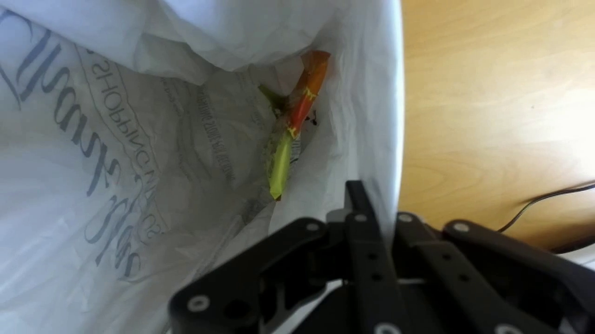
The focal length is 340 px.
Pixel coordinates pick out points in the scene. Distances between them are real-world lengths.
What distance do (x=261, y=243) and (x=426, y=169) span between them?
0.39 m

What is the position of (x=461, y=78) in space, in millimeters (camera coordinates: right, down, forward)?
(196, -109, 414)

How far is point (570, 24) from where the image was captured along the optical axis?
390mm

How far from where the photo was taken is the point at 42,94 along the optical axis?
7.92 inches

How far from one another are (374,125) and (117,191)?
0.20m

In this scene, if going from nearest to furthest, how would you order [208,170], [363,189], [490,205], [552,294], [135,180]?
[552,294], [363,189], [135,180], [208,170], [490,205]

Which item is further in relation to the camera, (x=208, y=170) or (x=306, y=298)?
(x=208, y=170)

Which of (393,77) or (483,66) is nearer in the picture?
(393,77)

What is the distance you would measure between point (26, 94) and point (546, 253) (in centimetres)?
25.6

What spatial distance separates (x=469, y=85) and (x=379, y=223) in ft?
1.16

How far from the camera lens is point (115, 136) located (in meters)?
0.25

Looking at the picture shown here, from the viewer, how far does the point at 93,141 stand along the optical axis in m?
0.23

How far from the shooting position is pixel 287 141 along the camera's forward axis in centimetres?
25.7

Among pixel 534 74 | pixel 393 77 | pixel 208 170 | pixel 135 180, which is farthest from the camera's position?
pixel 534 74

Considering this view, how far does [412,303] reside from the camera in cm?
8.8

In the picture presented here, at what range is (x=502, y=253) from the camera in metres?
0.11

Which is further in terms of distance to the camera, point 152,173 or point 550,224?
point 550,224

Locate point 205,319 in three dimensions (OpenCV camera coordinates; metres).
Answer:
(-0.022, 0.036, 0.080)

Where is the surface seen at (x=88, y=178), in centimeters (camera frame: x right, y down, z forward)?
(-14.1, 0.7, 22.7)

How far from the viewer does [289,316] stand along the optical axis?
0.11 meters

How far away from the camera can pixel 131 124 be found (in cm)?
26.6

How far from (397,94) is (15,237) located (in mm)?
207

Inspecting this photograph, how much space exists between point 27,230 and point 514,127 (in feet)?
1.60
